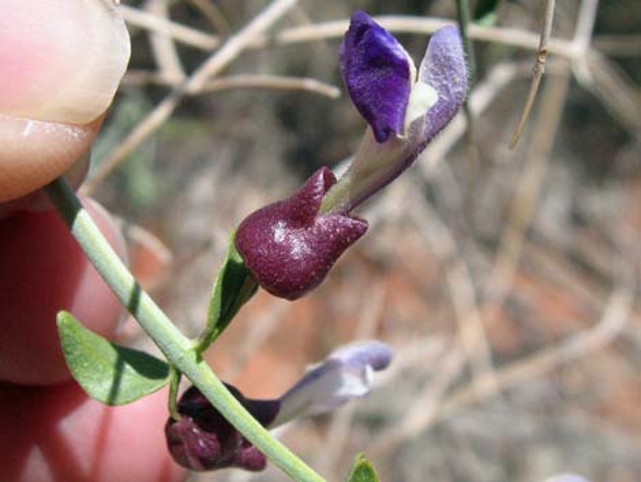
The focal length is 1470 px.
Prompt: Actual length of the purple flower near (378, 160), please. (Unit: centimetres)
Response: 2.5 cm

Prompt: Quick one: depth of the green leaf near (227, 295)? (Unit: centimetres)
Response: 11.8 cm

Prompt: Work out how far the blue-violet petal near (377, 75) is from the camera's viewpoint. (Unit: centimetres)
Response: 11.2 cm

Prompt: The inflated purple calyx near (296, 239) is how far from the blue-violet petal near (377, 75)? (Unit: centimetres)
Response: 1.5 cm

